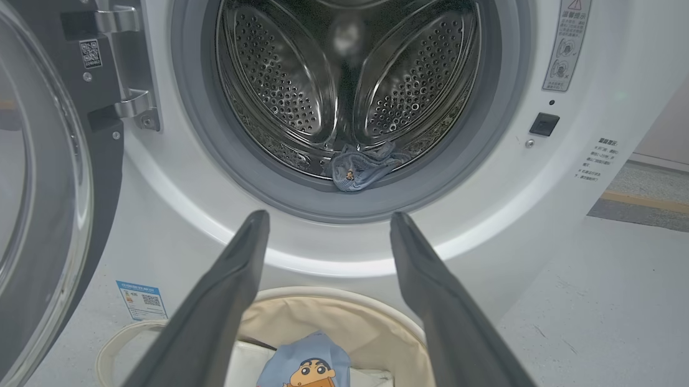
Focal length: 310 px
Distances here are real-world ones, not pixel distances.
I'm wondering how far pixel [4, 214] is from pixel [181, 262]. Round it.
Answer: 24 centimetres
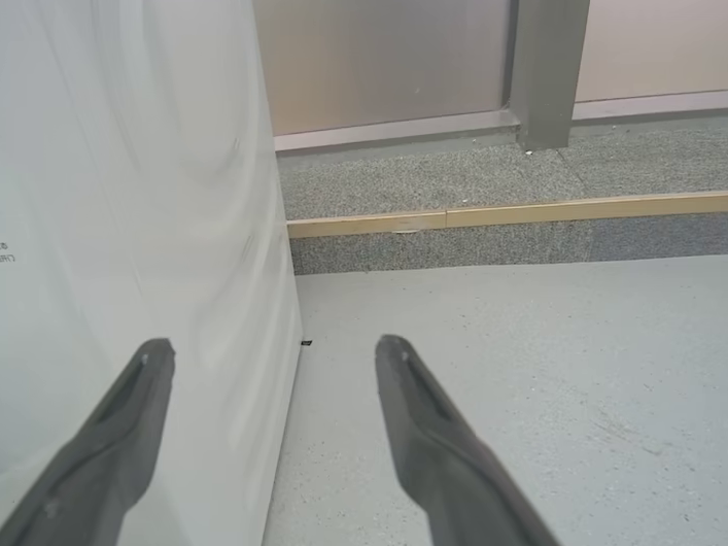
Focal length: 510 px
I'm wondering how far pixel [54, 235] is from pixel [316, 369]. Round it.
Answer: 58 centimetres
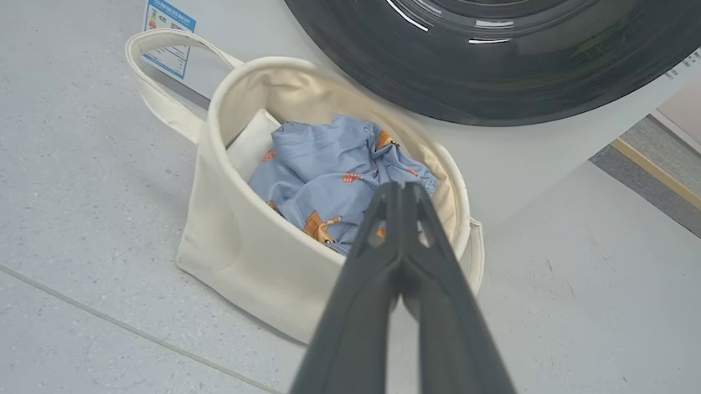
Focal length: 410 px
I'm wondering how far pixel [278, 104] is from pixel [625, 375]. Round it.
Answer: 82 centimetres
